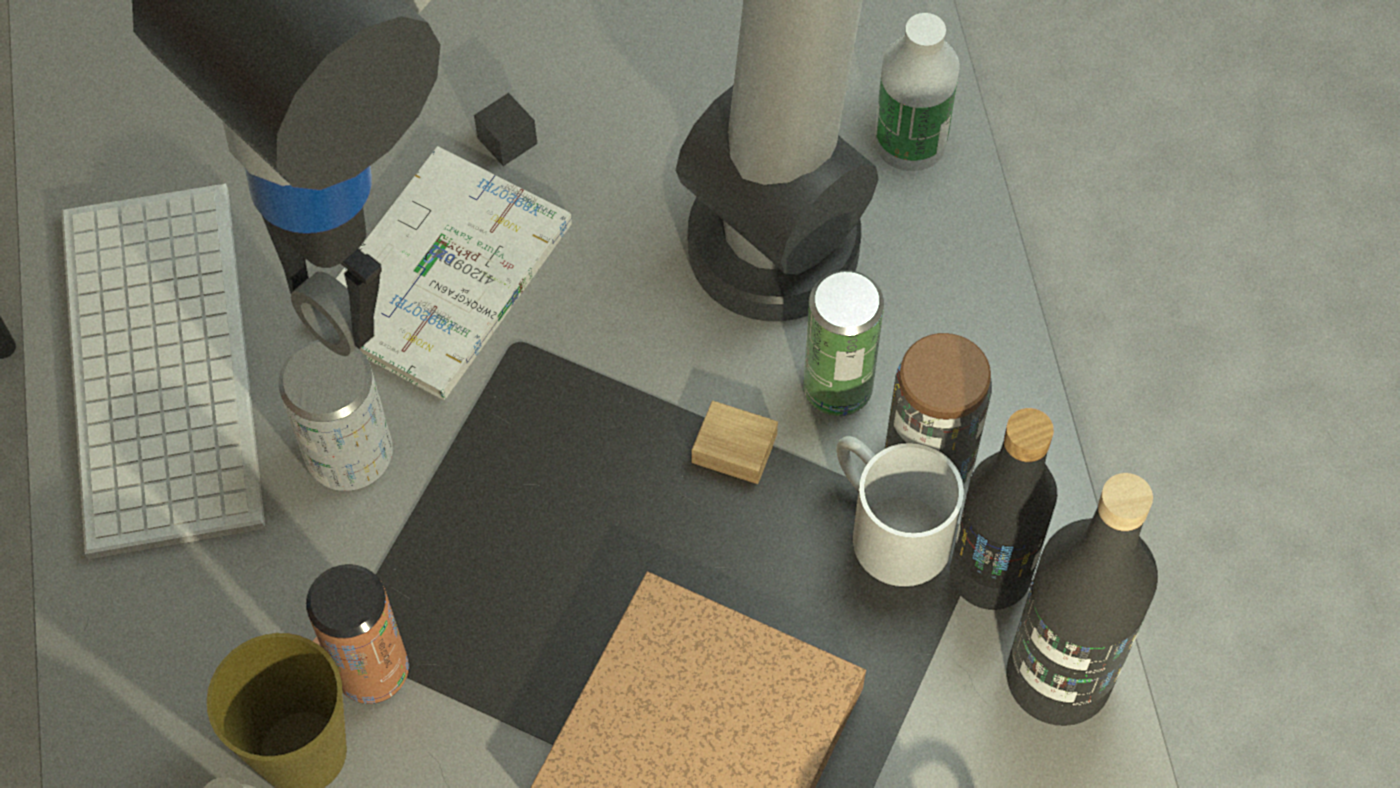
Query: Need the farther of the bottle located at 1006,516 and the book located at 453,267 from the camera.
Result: the book
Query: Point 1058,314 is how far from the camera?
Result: 2.47 m
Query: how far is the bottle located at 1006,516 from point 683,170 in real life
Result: 0.37 m
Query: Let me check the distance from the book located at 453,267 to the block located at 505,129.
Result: 0.12 m
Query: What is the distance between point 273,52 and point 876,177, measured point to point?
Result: 0.71 m
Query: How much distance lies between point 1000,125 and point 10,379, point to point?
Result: 1.13 m
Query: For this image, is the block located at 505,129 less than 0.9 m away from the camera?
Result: no
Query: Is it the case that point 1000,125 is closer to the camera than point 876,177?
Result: no
